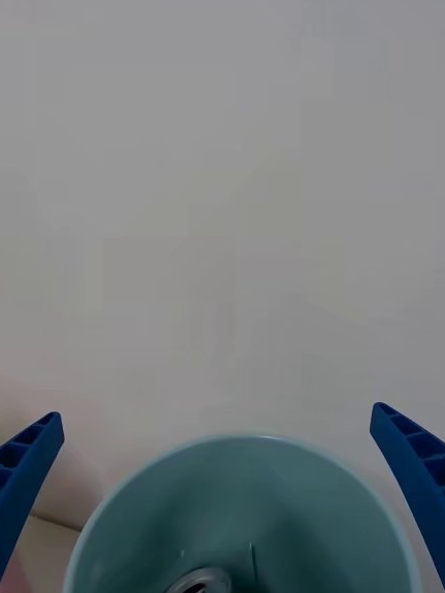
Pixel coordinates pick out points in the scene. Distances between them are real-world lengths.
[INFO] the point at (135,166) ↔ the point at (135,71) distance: 5.7 cm
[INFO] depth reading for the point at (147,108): 25.9 cm
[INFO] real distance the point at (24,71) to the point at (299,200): 20.6 cm
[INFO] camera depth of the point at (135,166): 27.4 cm
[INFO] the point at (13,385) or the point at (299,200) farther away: the point at (13,385)
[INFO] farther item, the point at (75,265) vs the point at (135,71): the point at (75,265)
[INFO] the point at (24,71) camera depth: 27.4 cm
